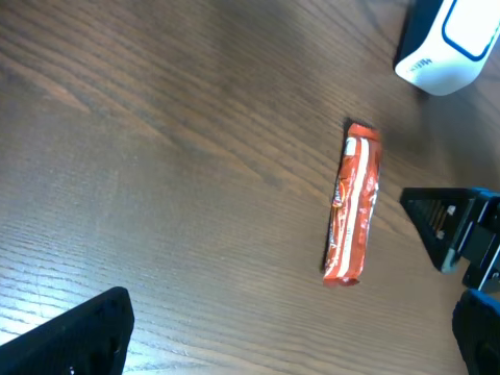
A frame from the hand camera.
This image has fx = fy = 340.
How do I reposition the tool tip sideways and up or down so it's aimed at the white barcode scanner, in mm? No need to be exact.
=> right: 171 and up: 70
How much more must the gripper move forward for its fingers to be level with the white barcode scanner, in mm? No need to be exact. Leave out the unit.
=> 323
